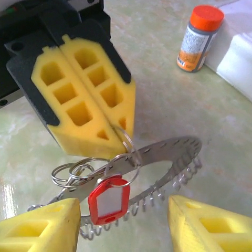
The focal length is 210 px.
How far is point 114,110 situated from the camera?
0.105m

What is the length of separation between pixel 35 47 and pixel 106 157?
67 millimetres

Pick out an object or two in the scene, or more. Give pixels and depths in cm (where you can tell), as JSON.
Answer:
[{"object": "orange-capped bottle", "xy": [200, 38], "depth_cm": 35.4}, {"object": "keyring", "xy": [171, 152]}, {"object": "red tag", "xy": [108, 200], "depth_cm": 10.8}, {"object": "thin wire ring", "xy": [128, 142]}]

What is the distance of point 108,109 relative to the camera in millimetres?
104

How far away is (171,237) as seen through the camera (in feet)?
0.815

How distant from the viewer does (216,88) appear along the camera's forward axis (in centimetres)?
39.6

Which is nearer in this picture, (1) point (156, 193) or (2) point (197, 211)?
(2) point (197, 211)

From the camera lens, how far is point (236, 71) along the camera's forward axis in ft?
1.231

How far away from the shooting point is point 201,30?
34.2cm

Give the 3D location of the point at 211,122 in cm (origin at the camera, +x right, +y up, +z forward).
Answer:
(14.5, 0.6, 35.0)

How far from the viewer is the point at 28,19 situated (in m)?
0.103

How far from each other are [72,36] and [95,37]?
0.012 m

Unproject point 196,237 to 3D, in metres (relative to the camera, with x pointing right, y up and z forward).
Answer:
(0.021, -0.033, 0.061)

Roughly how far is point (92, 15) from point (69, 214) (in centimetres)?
13.1

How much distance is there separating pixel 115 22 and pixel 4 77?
1.499 ft

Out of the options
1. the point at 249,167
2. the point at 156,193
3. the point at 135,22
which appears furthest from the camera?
the point at 135,22

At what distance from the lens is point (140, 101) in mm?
367

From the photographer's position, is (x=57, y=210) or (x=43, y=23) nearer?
(x=57, y=210)
